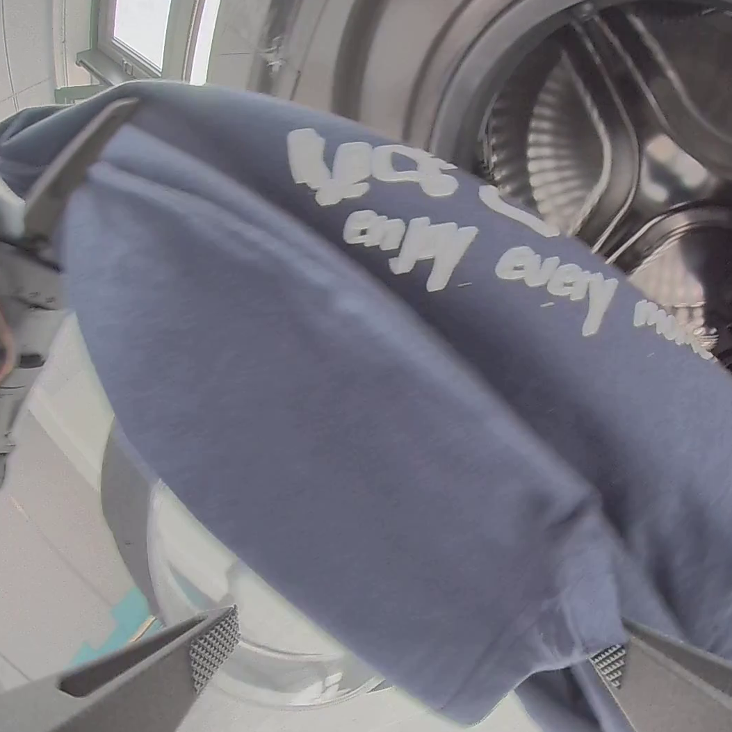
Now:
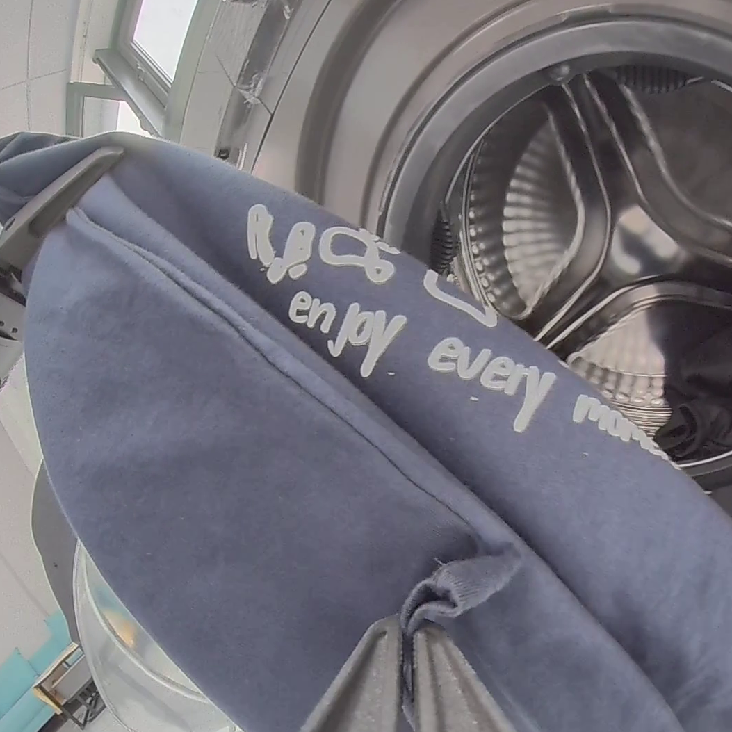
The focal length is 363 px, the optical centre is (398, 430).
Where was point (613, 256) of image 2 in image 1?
[643, 186]
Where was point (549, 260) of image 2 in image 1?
[576, 197]
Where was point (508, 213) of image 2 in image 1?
[531, 153]
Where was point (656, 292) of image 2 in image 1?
[688, 219]
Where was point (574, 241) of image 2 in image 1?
[603, 174]
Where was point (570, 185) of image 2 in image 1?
[592, 120]
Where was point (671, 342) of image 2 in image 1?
[708, 269]
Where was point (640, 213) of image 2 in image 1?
[666, 141]
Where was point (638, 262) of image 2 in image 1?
[666, 191]
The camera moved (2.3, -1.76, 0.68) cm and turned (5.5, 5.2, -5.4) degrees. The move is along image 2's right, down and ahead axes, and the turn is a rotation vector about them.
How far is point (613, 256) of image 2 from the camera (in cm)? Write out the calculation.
In image 1: (643, 186)
Lens distortion: too large to triangulate
Depth by eye ≈ 36.5 cm
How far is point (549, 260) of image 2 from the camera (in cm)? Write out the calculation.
In image 1: (576, 197)
Lens distortion: too large to triangulate
Depth by eye ≈ 42.8 cm
